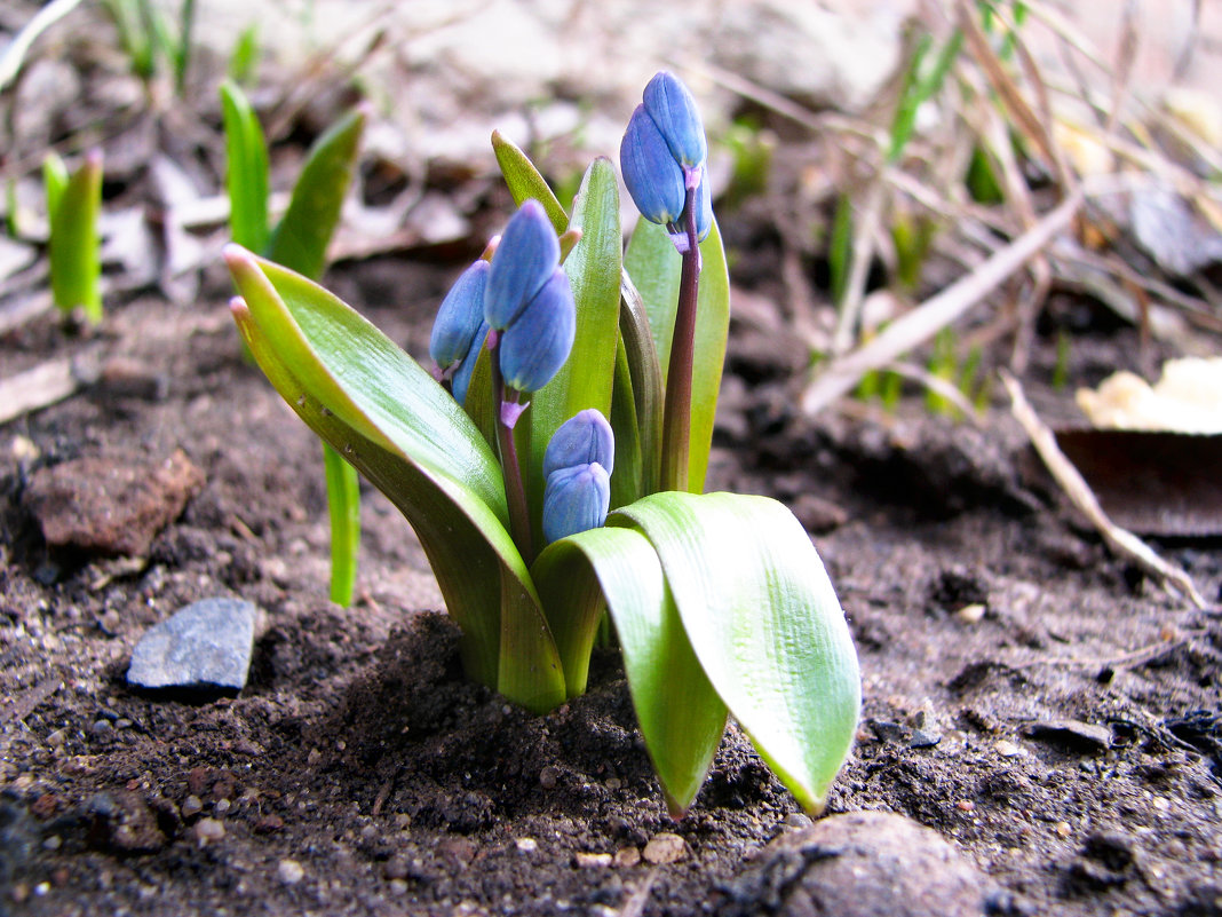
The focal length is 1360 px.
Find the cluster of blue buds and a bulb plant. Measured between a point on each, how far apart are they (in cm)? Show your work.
Cluster of blue buds: at (509, 308), depth ≈ 14.7 cm
Bulb plant: at (586, 464), depth ≈ 15.9 cm
Offset across the image ≈ 1.9 cm
Depth offset = 15.9 - 14.7 = 1.2 cm
Distance = √(offset across the image² + depth offset²) = √(1.9² + 1.2²) = 2.2 cm
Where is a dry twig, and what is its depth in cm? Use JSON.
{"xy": [1089, 500], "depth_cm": 22.6}
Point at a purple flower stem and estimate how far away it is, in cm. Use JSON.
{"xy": [682, 353], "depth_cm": 16.8}
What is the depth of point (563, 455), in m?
0.160
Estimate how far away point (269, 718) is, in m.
0.176
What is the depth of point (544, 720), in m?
0.168
